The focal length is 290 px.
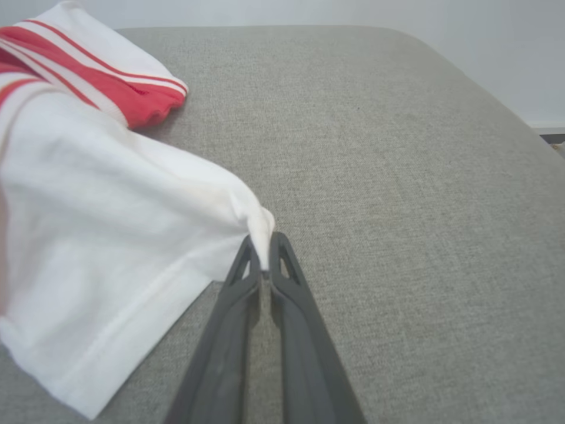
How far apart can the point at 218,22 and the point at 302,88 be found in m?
0.351

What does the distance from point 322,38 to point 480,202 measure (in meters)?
0.247

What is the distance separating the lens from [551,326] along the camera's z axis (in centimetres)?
12.7

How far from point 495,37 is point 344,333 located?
0.705 metres

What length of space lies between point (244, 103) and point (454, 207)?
0.154 metres

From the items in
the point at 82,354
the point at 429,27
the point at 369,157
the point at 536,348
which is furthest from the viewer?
the point at 429,27

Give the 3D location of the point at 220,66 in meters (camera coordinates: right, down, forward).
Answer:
(-0.051, -0.121, 0.248)

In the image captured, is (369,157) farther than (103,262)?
Yes

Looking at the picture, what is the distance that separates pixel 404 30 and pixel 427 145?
1.498 feet

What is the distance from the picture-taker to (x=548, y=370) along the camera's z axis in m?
0.115

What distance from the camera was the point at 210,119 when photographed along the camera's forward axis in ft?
0.644

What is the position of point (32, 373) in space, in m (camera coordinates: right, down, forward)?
(-0.089, 0.057, 0.092)

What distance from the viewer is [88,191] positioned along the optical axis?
10.1cm

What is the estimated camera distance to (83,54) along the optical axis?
0.615 feet

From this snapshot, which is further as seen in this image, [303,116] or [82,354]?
[303,116]

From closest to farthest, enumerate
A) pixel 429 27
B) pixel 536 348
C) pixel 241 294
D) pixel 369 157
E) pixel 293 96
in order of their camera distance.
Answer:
pixel 241 294 → pixel 536 348 → pixel 369 157 → pixel 293 96 → pixel 429 27

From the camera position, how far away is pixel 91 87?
6.22 inches

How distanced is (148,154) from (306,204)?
0.080 m

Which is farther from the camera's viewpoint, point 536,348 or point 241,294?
point 536,348

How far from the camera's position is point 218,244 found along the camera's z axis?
119 millimetres

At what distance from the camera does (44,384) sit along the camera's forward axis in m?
0.091

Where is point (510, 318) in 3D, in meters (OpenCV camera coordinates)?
(0.105, 0.049, 0.128)

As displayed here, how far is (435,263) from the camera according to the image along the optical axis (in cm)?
14.1
